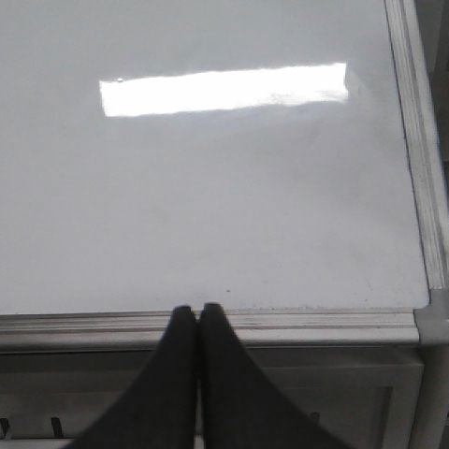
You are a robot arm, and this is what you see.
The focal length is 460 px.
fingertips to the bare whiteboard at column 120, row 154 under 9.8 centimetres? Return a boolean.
false

